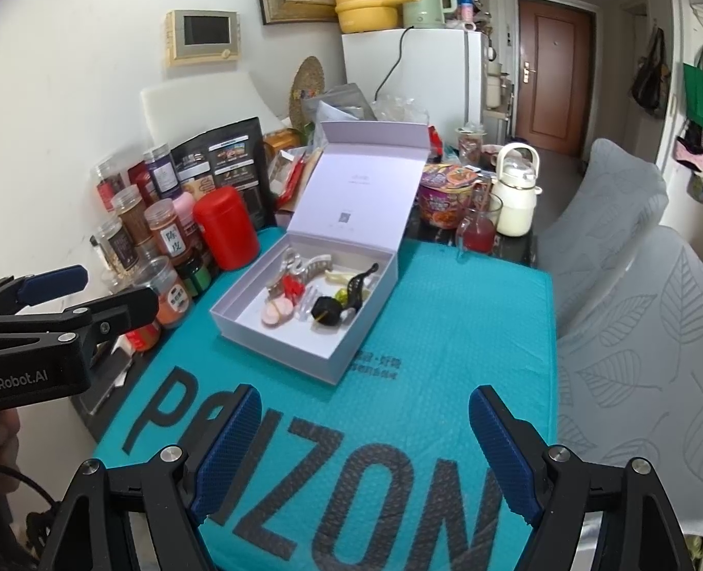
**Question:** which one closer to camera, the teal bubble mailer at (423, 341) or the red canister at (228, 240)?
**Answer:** the teal bubble mailer

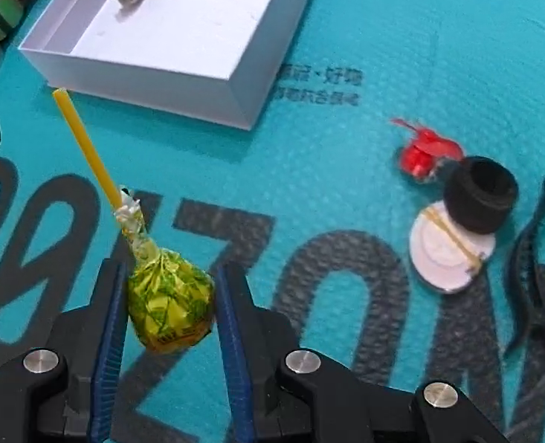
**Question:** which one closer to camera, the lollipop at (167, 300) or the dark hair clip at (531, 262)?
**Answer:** the lollipop

